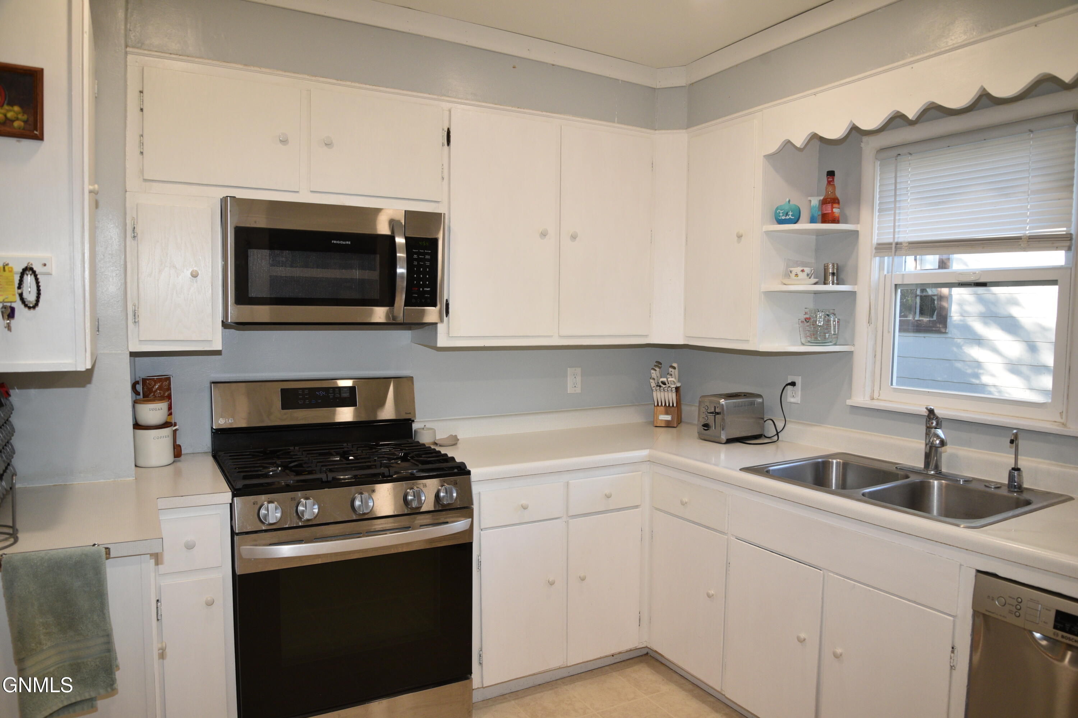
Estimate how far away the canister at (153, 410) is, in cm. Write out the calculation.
Endpoints: (134, 412), (168, 412)
Actual size: about 11.2 cm
Size in pixels = 168 - 134 = 34 px
Focal length: about 720 px
Distance = focal length * actual size / size in pixels = 720 * 11.2 / 34 = 237.2 cm
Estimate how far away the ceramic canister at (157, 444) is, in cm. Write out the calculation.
Endpoints: (166, 421), (166, 465)
Actual size: about 14.8 cm
Size in pixels = 465 - 421 = 44 px
Distance = focal length * actual size / size in pixels = 720 * 14.8 / 44 = 242.2 cm
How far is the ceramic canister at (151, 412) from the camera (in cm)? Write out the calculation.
Endpoints: (134, 412), (168, 412)
Actual size: about 11.1 cm
Size in pixels = 168 - 134 = 34 px
Distance = focal length * actual size / size in pixels = 720 * 11.1 / 34 = 235.1 cm
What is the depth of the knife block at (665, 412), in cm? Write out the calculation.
Endpoints: (673, 388), (672, 427)
Actual size: about 18.8 cm
Size in pixels = sqrt((673 - 672)^2 + (427 - 388)^2) = 39 px
Distance = focal length * actual size / size in pixels = 720 * 18.8 / 39 = 347.1 cm
